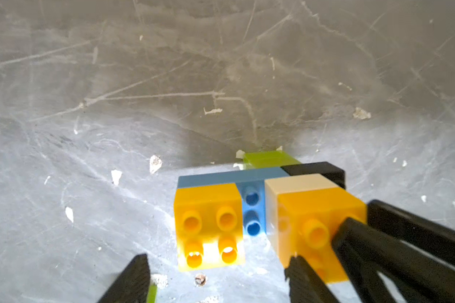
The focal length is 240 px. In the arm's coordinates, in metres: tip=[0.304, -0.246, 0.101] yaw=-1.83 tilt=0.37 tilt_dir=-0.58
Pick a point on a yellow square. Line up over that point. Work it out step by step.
Yellow square: at (209, 226)
Going straight down, the gripper lands at: (210, 242)
Error right in the picture ≈ 0.000 m
Error up in the picture ≈ 0.008 m
Picture right, in the arm's axes = (cos(yaw), sin(yaw)) = (cos(-1.83), sin(-1.83)) = (-0.256, -0.967)
Picture up, in the arm's axes = (-sin(yaw), cos(yaw)) = (0.967, -0.256)
Move = error right * picture right + error up * picture up = 0.000 * (-0.256, -0.967) + 0.008 * (0.967, -0.256) = (0.008, -0.002) m
New position = tip + move = (0.304, -0.246) + (0.008, -0.002) = (0.312, -0.248) m
Distance to move = sqrt(0.008^2 + (-0.002)^2) = 0.008 m
Lined up already (within 0.02 m)? 0.008 < 0.02, so yes
